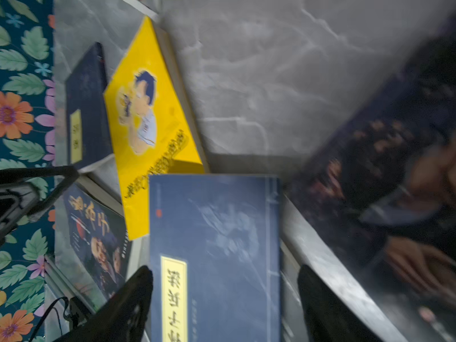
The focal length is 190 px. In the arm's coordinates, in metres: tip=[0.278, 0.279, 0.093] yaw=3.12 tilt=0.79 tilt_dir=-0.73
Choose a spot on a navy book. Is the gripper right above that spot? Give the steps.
Navy book: pixel (214, 242)
Spot straight below the gripper: (269, 238)
Offset right in the image: about -0.048 m
Offset up in the image: about -0.012 m
Image right, in the arm's axes = (cos(yaw), sin(yaw)) = (cos(3.12), sin(3.12)) = (-1.000, 0.022)
Image up, in the arm's axes = (-sin(yaw), cos(yaw)) = (-0.022, -1.000)
Move = offset right * image right + offset up * image up = -0.048 * (-1.000, 0.022) + (-0.012) * (-0.022, -1.000) = (0.048, 0.011) m
Goal = tip + move = (0.278, 0.279) + (0.048, 0.011) = (0.326, 0.290) m
Distance to move = sqrt(0.048^2 + 0.011^2) = 0.049 m
Lined up (within 0.02 m)? 0.049 >= 0.02, so no
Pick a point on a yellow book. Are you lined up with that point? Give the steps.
Yellow book: pixel (156, 141)
Spot straight below the gripper: (269, 238)
Offset right in the image: about -0.142 m
Offset up in the image: about 0.077 m
Image right, in the arm's axes = (cos(yaw), sin(yaw)) = (cos(3.12), sin(3.12)) = (-1.000, 0.022)
Image up, in the arm's axes = (-sin(yaw), cos(yaw)) = (-0.022, -1.000)
Move = offset right * image right + offset up * image up = -0.142 * (-1.000, 0.022) + 0.077 * (-0.022, -1.000) = (0.140, -0.080) m
Goal = tip + move = (0.278, 0.279) + (0.140, -0.080) = (0.418, 0.199) m
Distance to move = sqrt(0.140^2 + (-0.080)^2) = 0.161 m
Lined up (within 0.02 m)? 0.161 >= 0.02, so no
